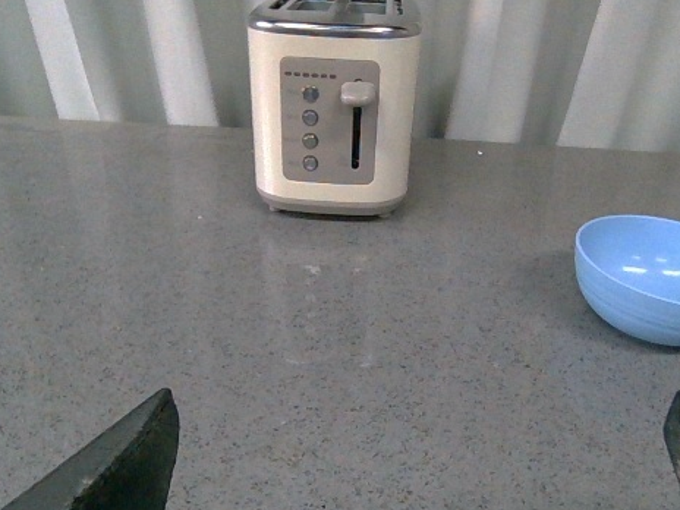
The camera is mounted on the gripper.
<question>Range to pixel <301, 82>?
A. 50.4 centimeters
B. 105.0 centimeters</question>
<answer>A. 50.4 centimeters</answer>
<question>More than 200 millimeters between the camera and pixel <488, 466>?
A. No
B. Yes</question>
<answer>B. Yes</answer>
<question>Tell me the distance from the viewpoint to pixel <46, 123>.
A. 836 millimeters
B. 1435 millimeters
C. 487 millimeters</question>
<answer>A. 836 millimeters</answer>
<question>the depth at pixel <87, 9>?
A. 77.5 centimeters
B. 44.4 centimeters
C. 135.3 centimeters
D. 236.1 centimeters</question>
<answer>A. 77.5 centimeters</answer>
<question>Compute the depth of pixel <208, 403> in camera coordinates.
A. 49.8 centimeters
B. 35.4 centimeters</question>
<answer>B. 35.4 centimeters</answer>
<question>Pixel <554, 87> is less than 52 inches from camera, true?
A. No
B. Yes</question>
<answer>B. Yes</answer>
